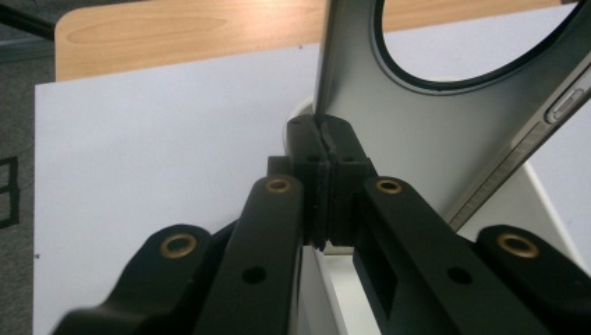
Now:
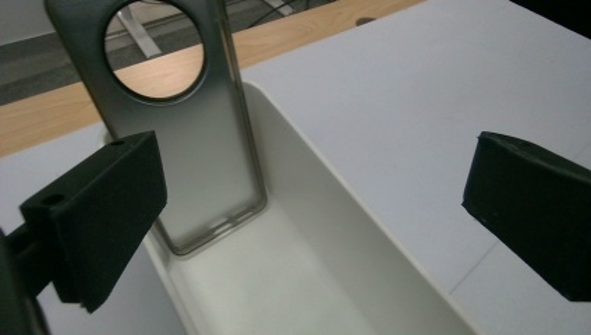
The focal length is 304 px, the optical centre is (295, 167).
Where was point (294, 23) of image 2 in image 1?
out of view
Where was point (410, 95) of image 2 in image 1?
out of view
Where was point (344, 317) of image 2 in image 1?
out of view
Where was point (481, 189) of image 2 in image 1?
on the gripper
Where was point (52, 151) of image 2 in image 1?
[184, 76]
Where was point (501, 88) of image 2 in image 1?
out of view
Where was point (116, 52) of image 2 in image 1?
out of view
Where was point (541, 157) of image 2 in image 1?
on the gripper
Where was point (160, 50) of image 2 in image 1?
out of view
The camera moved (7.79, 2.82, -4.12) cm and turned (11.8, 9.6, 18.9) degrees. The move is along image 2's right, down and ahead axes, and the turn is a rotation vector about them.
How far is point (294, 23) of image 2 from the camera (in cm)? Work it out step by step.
In image 1: out of view, so can't triangulate
Depth by eye: about 45.6 cm
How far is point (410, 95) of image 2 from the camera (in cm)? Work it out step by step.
In image 1: out of view, so can't triangulate
Depth by eye: about 34.9 cm
